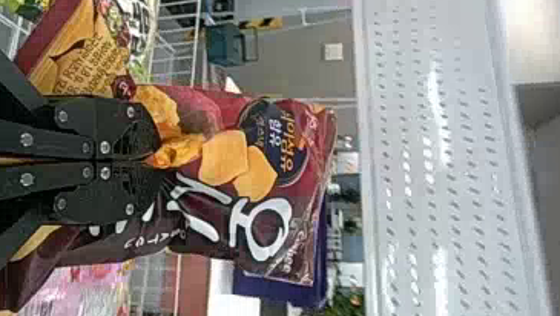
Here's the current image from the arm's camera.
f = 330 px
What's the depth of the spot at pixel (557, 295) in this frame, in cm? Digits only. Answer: 238.6
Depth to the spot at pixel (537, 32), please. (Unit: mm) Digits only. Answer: 2030
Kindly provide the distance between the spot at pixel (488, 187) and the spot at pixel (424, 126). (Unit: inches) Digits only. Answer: 4.1
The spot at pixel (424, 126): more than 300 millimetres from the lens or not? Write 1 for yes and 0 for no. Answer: 1
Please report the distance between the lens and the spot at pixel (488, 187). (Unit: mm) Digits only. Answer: 399
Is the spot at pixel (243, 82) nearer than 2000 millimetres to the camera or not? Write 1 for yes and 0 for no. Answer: 0
